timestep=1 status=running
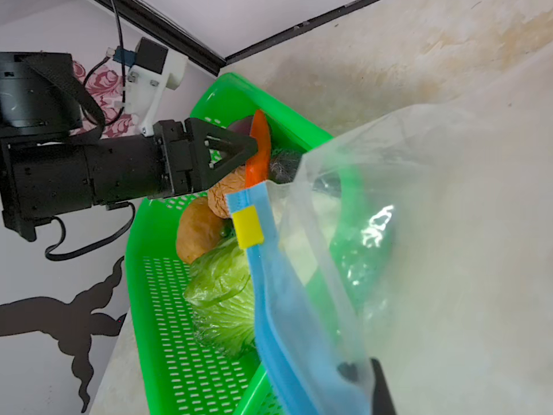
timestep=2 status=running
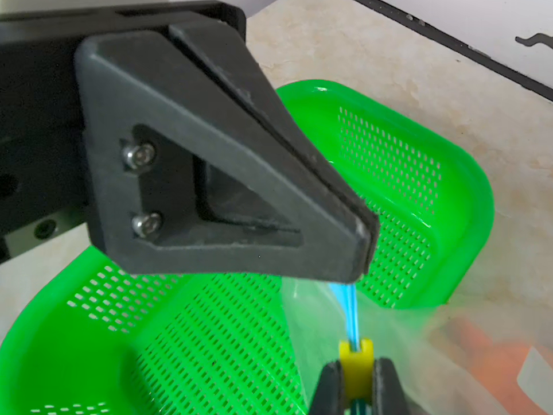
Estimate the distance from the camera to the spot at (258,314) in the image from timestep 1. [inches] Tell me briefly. It's roughly 4.0 inches from the lens.
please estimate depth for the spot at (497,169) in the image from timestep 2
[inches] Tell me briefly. Depth: 15.6 inches.
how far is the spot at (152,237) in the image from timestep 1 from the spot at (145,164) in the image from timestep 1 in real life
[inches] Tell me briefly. I get 8.1 inches.
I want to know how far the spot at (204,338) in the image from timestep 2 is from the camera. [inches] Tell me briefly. About 16.2 inches from the camera.
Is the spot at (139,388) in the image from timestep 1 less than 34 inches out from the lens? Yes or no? yes
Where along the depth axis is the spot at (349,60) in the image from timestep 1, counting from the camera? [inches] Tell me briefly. Roughly 18.6 inches from the viewpoint.
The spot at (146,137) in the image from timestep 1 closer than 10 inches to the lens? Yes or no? no
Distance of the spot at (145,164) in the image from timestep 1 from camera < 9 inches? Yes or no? no
